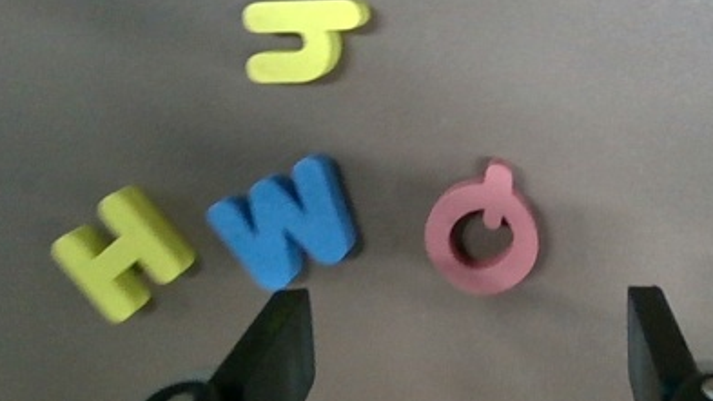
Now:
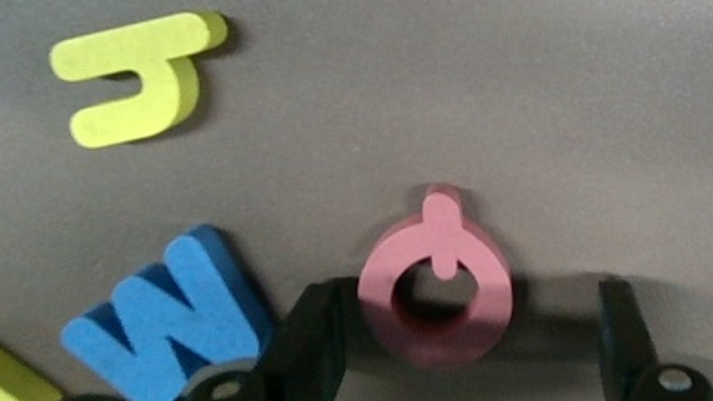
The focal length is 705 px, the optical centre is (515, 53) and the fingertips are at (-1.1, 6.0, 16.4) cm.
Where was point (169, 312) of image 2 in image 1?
[288, 211]
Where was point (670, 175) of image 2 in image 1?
[671, 186]
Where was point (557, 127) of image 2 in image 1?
[594, 135]
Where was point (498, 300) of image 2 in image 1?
[526, 252]
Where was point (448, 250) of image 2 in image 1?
[498, 208]
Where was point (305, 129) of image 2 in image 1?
[410, 99]
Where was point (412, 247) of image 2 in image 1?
[471, 200]
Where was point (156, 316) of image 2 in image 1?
[278, 212]
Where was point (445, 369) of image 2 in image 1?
[480, 293]
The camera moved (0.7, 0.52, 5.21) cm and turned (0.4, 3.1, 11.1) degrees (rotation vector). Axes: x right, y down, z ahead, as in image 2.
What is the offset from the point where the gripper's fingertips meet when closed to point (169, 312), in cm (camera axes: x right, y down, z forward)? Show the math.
Match in image 1: (288, 211)
Lens distortion: small
Corrected for the turn = (288, 211) rotated by (-0.4, -3.1, -11.1) degrees = (281, 264)
Parallax in x = 281 − 169 = 112 px
Pixels from centre = 281 − 515 = -234 px
Depth = (focal length × move right − pixels from centre × move ahead) / parallax = (705 × 0.7 − (-234) × 5.21) / 112 = (493.5 − (-1219.14)) / 112 = 1712.64 / 112 = 15.3 cm
Right of the camera = (x − centre x) × depth / focal length = (169 − 515) × 15.3 / 705 = -7.5 cm
Down from the camera = (y − centre y) × depth / focal length = (312 − 53) × 15.3 / 705 = 5.6 cm
Offset = (right, down, depth) − fingertips = (-7.5, 5.6, 15.3) − (-1.1, 6.0, 16.4) = (-6.4, -0.4, -1.1) cm
Is that point where the fingertips would close? no
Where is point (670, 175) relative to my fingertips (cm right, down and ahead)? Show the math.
Match in image 1: (671, 186)
Lens distortion: small
Corrected for the turn = (671, 186) rotated by (-0.4, -3.1, -11.1) degrees = (655, 161)
Parallax in x = 655 − 670 = -15 px
Pixels from centre = 655 − 515 = 140 px
Depth = (focal length × move right − pixels from centre × move ahead) / parallax = (705 × 0.7 − 140 × 5.21) / (-15) = (493.5 − 729.4) / (-15) = -235.9 / (-15) = 15.7 cm
Right of the camera = (x − centre x) × depth / focal length = (670 − 515) × 15.7 / 705 = 3.5 cm
Down from the camera = (y − centre y) × depth / focal length = (175 − 53) × 15.7 / 705 = 2.7 cm
Offset = (right, down, depth) − fingertips = (3.5, 2.7, 15.7) − (-1.1, 6.0, 16.4) = (4.6, -3.3, -0.7) cm
Is that point where the fingertips would close? no
